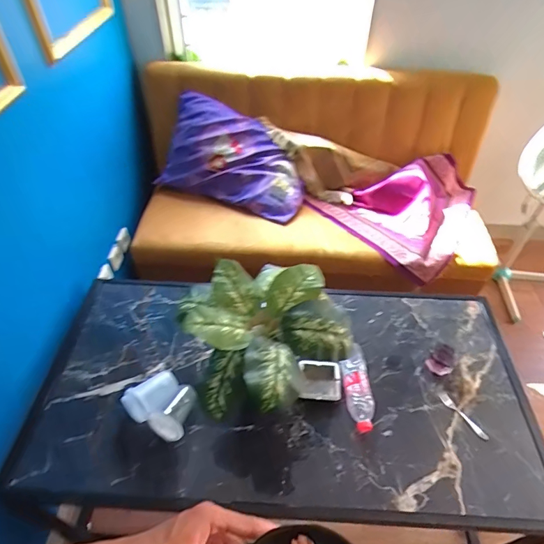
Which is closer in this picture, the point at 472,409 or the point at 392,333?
the point at 472,409

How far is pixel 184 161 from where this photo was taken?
1.617 m

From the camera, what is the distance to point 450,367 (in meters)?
1.049

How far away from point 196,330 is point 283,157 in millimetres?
1021

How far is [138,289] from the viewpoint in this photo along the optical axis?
4.133ft

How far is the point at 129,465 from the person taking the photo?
0.894 m

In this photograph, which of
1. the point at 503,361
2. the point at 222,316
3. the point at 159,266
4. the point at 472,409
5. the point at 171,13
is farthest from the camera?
the point at 159,266

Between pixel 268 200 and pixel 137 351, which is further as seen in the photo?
pixel 268 200

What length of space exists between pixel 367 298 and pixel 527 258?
1.354 m

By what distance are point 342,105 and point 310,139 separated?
7.22 inches

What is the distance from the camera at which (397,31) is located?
1.490 m

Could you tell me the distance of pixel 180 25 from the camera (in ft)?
4.953

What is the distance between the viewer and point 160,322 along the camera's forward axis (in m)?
1.175

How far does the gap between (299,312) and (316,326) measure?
0.045m

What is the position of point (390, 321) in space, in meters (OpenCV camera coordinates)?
(0.350, 0.146, 1.174)

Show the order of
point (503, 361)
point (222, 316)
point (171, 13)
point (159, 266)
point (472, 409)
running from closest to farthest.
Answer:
point (222, 316), point (472, 409), point (503, 361), point (171, 13), point (159, 266)

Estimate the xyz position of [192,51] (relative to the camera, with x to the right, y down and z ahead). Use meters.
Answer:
(-0.327, -0.903, 1.620)

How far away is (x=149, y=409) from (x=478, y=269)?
49.40 inches

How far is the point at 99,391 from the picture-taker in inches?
40.25

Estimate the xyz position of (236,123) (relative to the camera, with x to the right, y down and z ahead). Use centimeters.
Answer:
(-14.0, -59.1, 157.2)

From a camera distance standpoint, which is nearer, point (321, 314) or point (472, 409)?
point (321, 314)

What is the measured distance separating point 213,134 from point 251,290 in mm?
948

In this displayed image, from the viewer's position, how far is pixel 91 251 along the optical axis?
151.7 cm
